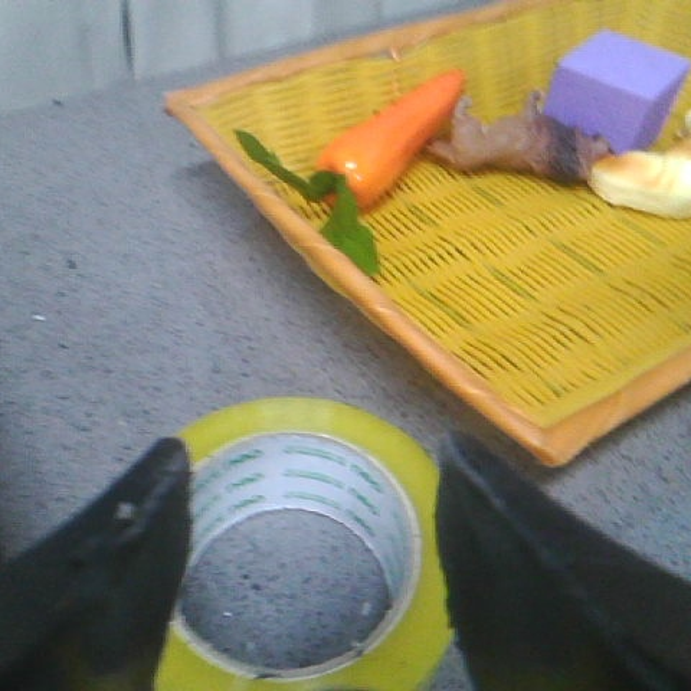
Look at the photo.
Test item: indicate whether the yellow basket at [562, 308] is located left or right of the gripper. right
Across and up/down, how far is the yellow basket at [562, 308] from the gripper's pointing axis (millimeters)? right by 131 millimetres / down by 51 millimetres
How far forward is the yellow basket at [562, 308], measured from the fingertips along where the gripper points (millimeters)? 241 millimetres
